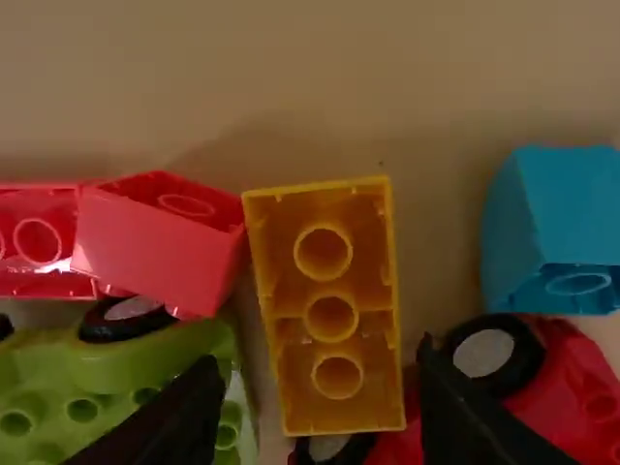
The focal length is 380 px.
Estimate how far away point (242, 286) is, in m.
0.11
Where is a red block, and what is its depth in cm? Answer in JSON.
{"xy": [161, 242], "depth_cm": 7.7}
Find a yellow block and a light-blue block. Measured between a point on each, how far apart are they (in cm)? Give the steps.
Yellow block: at (334, 309), depth ≈ 9.4 cm
Light-blue block: at (567, 229), depth ≈ 7.7 cm
Difference across the image ≈ 5.1 cm
Depth difference = 9.4 - 7.7 = 1.7 cm
Total distance = √(difference across the image² + depth difference²) = √(5.1² + 1.7²) = 5.4 cm
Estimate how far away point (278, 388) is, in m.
0.09
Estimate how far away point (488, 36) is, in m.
0.09
